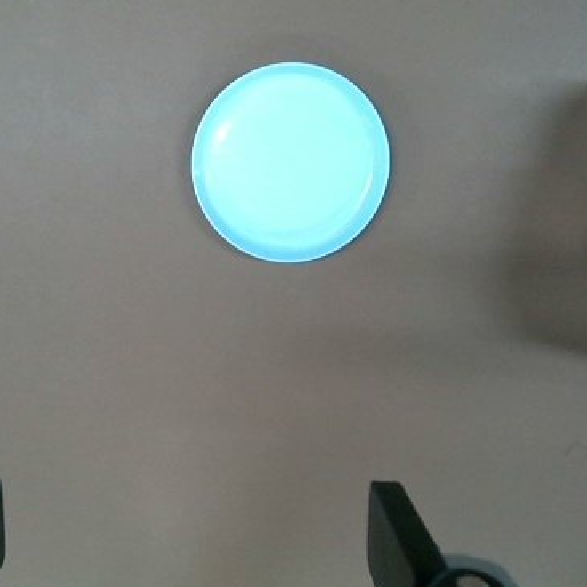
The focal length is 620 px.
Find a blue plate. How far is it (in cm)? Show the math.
Position in the image: (291, 143)
Edges: (291, 63), (291, 261)
Apparent span = 261 - 63 = 198 px
Real span ≈ 18.5 cm
Depth = focal length · real span / apparent span = 620 · 18.5 / 198 = 57.9 cm
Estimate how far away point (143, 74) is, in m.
0.595
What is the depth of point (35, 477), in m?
0.680
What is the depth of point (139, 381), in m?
0.652
